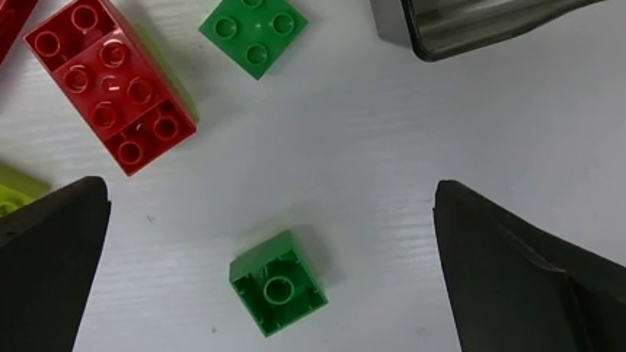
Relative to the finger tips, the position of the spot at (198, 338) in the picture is lower.
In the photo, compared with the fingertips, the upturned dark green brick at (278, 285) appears lower.
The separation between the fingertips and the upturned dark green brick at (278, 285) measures 115 mm.
